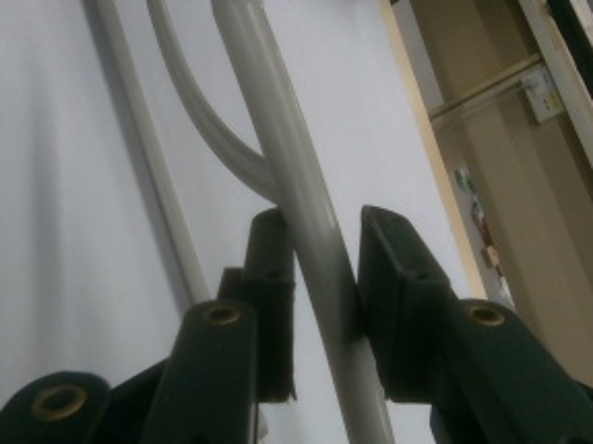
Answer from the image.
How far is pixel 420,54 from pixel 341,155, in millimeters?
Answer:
Estimated: 1691 mm.
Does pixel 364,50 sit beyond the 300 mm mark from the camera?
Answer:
Yes.
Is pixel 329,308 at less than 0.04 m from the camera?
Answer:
No.
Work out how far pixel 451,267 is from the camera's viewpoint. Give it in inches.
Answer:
Estimated at 14.5 in.
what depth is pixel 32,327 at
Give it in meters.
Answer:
That's 0.128 m.
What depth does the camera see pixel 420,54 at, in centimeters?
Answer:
I'd say 179.7 cm.
